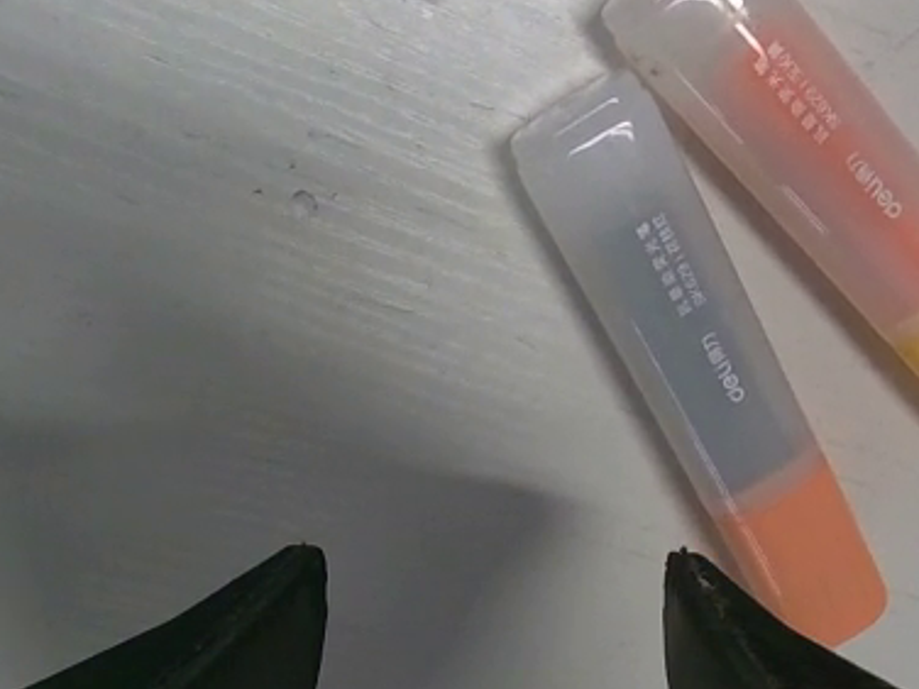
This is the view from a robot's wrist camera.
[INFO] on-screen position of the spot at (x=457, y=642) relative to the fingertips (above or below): below
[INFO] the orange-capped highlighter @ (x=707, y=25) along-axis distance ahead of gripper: 2.2 inches
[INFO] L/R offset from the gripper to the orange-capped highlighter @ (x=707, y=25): 1.2 inches right
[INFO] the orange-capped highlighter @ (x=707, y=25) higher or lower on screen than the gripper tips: higher
